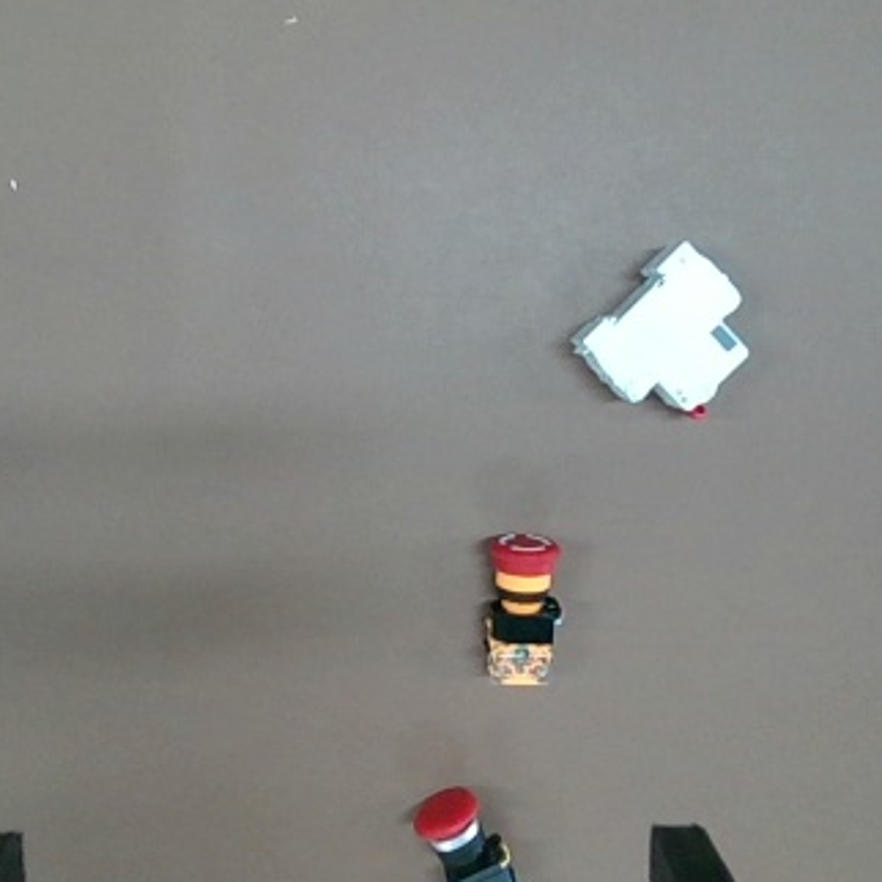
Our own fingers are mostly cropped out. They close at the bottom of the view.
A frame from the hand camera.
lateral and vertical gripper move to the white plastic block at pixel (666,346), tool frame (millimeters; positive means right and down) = [147, -74]
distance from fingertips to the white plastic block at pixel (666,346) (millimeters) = 423
